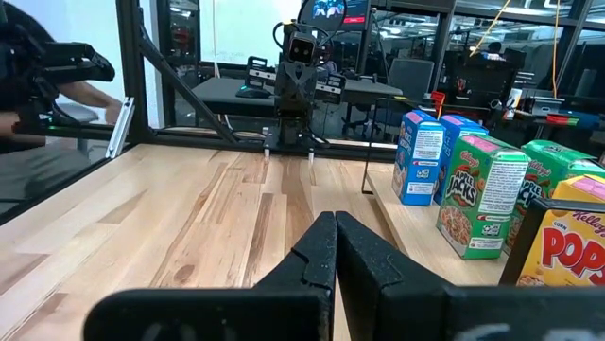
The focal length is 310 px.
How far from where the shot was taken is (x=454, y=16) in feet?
12.002

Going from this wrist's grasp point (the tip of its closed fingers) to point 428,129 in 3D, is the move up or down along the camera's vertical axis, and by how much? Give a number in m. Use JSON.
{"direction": "up", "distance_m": 0.074}

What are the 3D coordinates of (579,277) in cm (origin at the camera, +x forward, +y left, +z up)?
(22.4, -20.0, -7.8)

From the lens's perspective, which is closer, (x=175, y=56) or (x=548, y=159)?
(x=548, y=159)

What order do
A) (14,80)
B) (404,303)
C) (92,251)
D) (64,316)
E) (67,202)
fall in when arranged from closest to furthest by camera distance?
(404,303)
(64,316)
(92,251)
(67,202)
(14,80)

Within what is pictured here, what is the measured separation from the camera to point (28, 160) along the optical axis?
578 mm

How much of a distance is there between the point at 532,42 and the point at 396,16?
165.2 cm

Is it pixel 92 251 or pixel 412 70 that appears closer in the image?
pixel 92 251

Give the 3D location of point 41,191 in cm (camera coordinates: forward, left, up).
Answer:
(47.3, 41.5, -3.2)

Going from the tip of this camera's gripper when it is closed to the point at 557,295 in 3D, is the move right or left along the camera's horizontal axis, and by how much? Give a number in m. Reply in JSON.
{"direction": "right", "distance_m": 0.018}

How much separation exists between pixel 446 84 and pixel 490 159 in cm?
237.9

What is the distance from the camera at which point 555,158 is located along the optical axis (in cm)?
30.8

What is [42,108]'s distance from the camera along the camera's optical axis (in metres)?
0.682

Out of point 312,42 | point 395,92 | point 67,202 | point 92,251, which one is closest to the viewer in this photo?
point 92,251

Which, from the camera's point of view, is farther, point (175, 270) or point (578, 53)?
point (578, 53)

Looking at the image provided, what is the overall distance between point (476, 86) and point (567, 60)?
2.448 m

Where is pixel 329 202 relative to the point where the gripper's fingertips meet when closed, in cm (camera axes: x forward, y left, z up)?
(43.7, -2.7, -3.7)

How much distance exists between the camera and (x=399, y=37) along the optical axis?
364.6 centimetres

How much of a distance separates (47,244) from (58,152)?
0.364m

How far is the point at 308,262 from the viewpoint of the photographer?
68 mm

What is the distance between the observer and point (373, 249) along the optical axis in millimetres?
75

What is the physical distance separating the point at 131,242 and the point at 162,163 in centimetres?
28.0

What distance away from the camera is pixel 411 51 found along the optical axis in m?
3.663

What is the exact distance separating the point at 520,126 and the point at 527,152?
306.6 centimetres

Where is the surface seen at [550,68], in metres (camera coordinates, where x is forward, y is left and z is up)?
(3.654, -2.914, 1.226)

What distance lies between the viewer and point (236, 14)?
9.531ft

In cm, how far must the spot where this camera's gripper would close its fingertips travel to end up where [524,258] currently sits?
23.9
